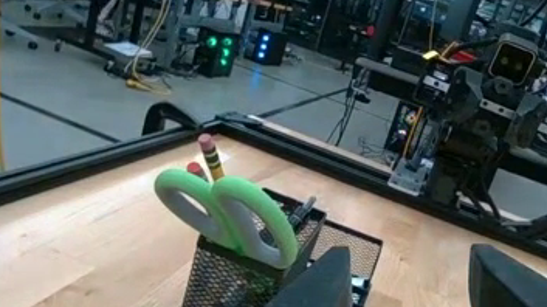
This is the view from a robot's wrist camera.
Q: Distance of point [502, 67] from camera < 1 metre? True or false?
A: true
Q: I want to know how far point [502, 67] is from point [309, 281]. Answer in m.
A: Around 0.58 metres, point to point.
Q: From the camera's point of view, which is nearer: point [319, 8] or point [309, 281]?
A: The closer one is point [309, 281].
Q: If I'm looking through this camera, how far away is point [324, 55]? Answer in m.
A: It's about 5.25 metres away.
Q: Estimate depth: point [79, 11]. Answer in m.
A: It's about 4.80 metres away.
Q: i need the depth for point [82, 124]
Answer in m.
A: Somewhere near 3.06 metres.
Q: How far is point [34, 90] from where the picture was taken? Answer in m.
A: Roughly 3.39 metres.
